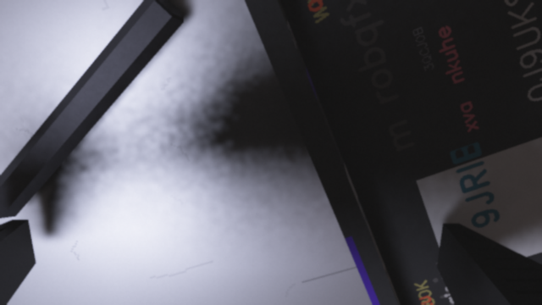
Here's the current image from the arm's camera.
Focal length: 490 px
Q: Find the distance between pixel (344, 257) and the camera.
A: approximately 0.138m
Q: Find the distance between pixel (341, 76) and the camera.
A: approximately 0.116m
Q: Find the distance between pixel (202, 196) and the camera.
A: approximately 0.132m
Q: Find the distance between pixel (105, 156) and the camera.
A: approximately 0.129m
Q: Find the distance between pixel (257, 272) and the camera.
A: approximately 0.141m
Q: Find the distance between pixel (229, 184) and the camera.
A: approximately 0.131m
